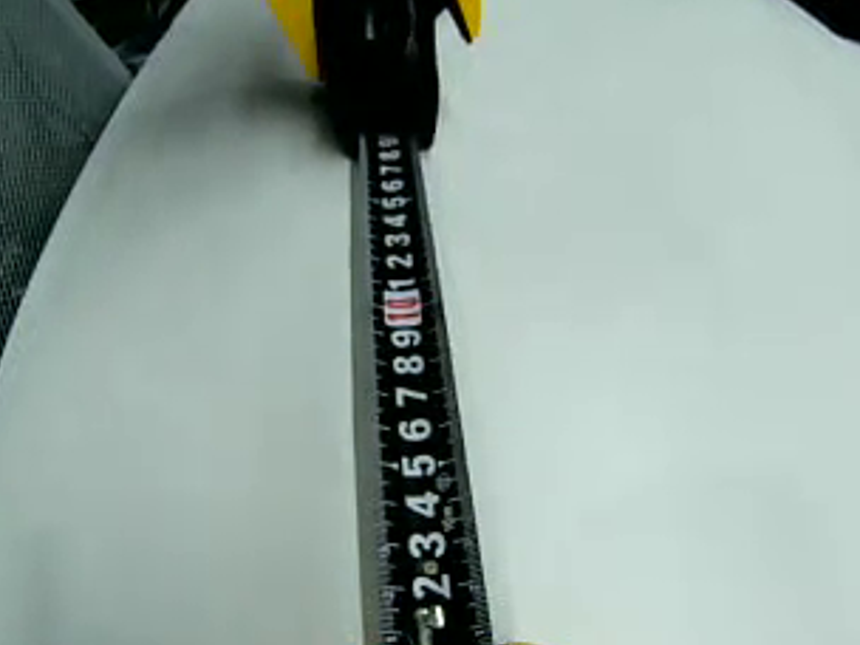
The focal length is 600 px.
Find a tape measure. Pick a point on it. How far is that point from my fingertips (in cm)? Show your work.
Where the fingertips would meet: pixel (458, 628), depth ≈ 12.5 cm
Tape measure: pixel (425, 541), depth ≈ 13.3 cm
Forward = object depth − fingertip depth = 13.3 − 12.5 = 0.8 cm
Right of the fingertips ≈ -0.7 cm
Down from the fingertips ≈ -1.9 cm
Straight-line distance = √(forward² + right² + down²) = √(0.8² + (-0.7)² + (-1.9)²) = 2.2 cm
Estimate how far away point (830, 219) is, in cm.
21.6
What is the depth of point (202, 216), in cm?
21.8
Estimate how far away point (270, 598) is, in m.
0.135
